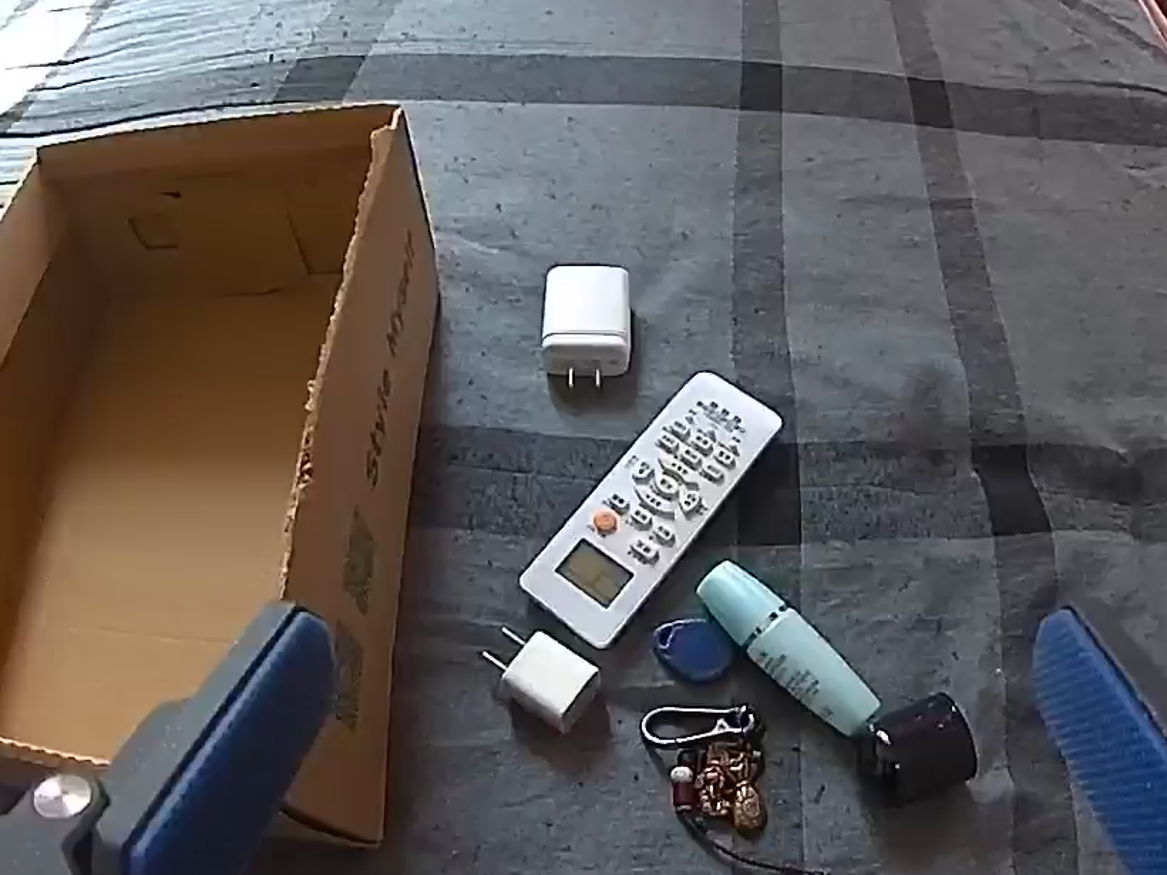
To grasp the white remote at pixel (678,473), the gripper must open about 5 centimetres.
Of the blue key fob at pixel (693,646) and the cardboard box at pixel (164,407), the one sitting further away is the cardboard box.
